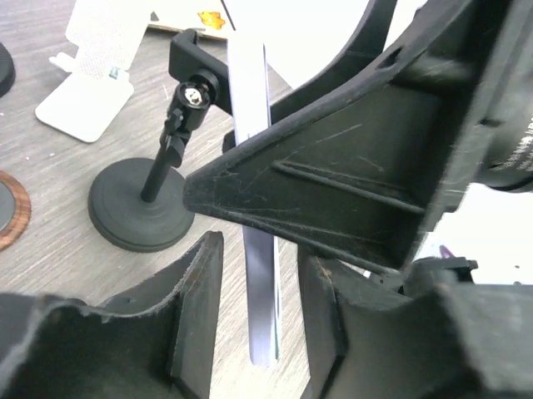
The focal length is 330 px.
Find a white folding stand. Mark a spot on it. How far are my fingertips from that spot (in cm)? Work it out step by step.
Where the fingertips would meet: pixel (259, 241), depth ≈ 14.9 cm
White folding stand: pixel (106, 29), depth ≈ 33.1 cm
Forward = object depth - fingertip depth = 33.1 - 14.9 = 18.2 cm
Right of the fingertips ≈ -16.1 cm
Down from the fingertips ≈ -19.4 cm
Distance = √(forward² + right² + down²) = √(18.2² + (-16.1)² + (-19.4)²) = 31.1 cm
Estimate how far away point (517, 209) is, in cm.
56.4
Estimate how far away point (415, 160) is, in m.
0.10
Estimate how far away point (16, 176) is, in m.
0.31
